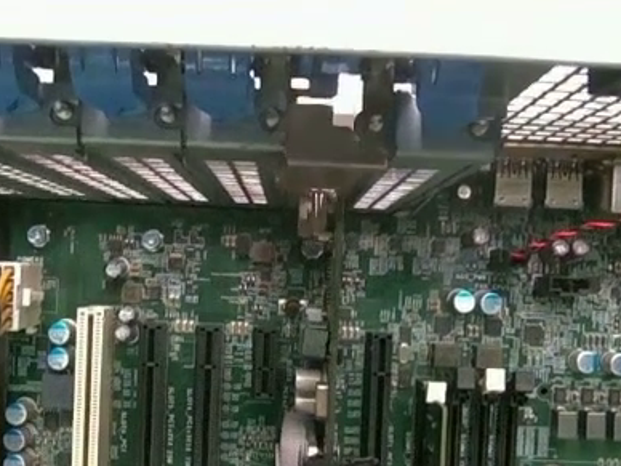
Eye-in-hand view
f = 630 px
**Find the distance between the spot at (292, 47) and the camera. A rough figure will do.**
Looks like 84 mm.

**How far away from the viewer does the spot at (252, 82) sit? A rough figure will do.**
Roughly 115 mm.

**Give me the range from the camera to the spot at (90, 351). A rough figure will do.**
216 mm or so.

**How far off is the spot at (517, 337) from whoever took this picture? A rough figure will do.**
That's 232 mm.

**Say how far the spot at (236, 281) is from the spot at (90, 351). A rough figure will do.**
My estimate is 57 mm.

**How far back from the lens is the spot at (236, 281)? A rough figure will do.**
It's about 231 mm away.

